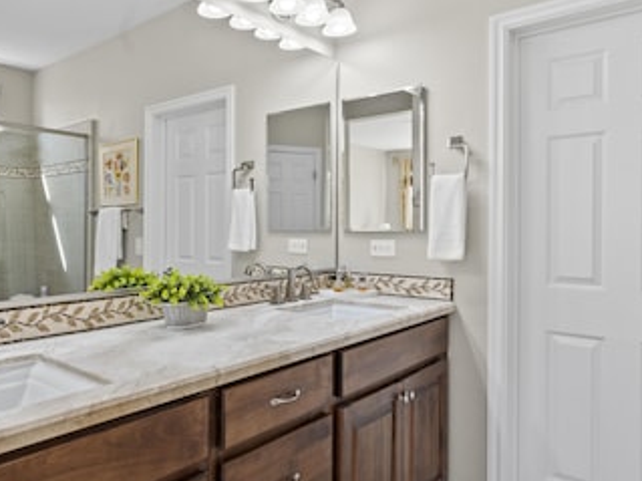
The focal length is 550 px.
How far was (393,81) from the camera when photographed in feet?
9.03

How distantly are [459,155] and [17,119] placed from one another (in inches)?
71.7

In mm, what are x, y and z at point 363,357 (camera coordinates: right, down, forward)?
(120, 385, 1903)

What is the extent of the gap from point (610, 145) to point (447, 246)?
686 mm

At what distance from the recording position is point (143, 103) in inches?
74.2

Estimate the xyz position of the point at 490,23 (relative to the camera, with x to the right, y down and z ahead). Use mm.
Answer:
(671, -911, 2513)

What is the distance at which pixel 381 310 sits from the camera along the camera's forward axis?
95.8 inches

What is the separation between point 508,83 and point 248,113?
107 cm

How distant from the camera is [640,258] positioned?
2357mm

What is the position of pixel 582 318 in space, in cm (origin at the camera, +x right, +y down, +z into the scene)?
(99, 31, 247)

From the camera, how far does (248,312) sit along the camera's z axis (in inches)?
86.7

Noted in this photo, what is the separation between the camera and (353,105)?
112 inches

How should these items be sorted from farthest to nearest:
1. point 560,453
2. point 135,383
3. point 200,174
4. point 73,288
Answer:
point 560,453 > point 200,174 > point 73,288 > point 135,383

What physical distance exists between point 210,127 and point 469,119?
3.67 ft

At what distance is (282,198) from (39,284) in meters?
1.31

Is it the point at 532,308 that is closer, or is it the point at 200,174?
the point at 200,174

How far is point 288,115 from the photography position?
2644 millimetres

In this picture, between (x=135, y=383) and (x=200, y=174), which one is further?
(x=200, y=174)

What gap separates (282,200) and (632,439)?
5.35ft

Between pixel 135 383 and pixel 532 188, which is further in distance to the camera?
pixel 532 188

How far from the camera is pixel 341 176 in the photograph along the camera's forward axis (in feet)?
9.59

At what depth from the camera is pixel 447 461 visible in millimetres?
2608

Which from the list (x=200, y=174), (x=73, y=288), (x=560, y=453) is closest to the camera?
(x=73, y=288)
